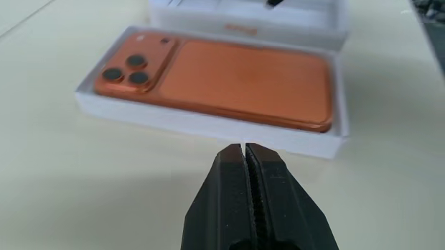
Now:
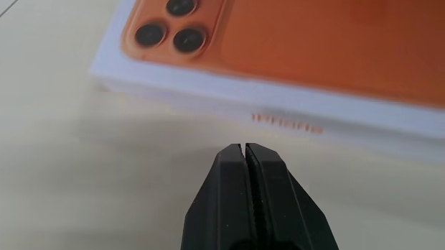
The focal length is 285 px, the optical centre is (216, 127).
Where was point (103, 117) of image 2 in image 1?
[69, 121]
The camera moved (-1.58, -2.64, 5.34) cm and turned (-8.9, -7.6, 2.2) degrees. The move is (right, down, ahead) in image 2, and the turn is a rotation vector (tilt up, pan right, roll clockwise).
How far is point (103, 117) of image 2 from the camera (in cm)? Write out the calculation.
In image 1: (69, 121)
Lens distortion: small
Corrected for the turn = (69, 121) rotated by (8.9, 7.6, -2.2) degrees = (112, 83)
Shift in y = 83 - 117 = -34 px
Pixels from centre = 83 - 127 = -44 px
Depth = (focal length * move down - pixels from centre * move ahead) / shift = (285 * (-2.64) - (-44) * 5.34) / (-34) = (-752.4 - (-234.96)) / (-34) = -517.44 / (-34) = 15.2 cm
